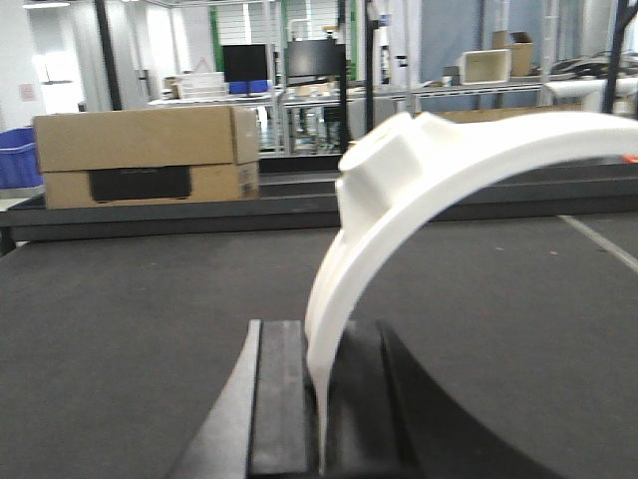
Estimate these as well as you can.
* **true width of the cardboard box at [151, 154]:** 22.1 cm
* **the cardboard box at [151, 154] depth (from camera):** 115.1 cm
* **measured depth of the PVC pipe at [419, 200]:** 8.3 cm
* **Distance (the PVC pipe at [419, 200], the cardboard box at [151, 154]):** 115.0 cm
